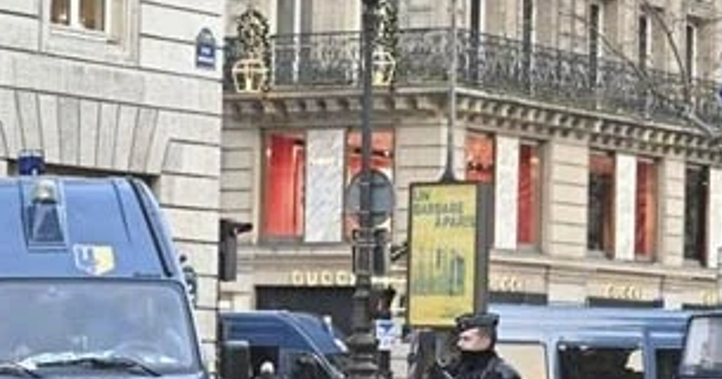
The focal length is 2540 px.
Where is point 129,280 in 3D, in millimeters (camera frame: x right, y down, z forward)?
(-1465, 576, 16095)

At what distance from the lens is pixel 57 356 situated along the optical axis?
610 inches

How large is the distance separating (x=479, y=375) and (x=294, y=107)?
3692cm

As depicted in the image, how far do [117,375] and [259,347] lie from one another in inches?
1051

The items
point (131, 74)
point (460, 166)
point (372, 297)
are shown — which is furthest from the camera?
point (460, 166)

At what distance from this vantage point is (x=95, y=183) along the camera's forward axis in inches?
659

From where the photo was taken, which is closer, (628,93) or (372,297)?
(372,297)

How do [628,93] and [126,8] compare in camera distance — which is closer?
[126,8]

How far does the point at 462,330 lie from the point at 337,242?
35633 mm

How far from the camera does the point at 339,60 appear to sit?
166 feet

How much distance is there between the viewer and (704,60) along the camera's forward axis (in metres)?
56.9

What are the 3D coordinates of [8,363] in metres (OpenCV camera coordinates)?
(-2.13, 1.05, 15.40)

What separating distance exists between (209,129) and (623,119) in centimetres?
2210

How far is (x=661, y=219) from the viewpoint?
54917 mm

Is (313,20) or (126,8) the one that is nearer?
(126,8)

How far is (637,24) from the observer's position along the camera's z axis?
54329 mm

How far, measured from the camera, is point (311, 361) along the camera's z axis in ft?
136

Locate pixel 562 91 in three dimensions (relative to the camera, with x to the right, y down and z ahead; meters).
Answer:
(4.10, -2.00, 51.74)

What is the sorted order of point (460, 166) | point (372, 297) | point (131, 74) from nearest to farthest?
point (372, 297) < point (131, 74) < point (460, 166)

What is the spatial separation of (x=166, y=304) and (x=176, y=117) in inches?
615

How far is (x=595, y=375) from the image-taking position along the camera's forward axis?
117 ft

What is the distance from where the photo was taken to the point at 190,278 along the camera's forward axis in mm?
17588

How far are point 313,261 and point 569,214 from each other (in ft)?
17.9
